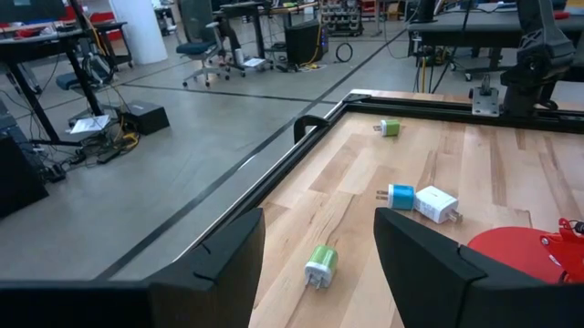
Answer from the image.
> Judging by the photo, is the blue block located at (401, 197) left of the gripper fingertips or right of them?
Right
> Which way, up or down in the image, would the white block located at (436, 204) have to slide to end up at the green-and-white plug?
Down
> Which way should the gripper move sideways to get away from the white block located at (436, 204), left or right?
Left
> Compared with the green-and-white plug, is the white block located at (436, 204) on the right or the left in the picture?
Right
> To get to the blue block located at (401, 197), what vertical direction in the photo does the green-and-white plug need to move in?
Up
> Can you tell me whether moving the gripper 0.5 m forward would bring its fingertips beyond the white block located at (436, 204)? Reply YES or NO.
YES
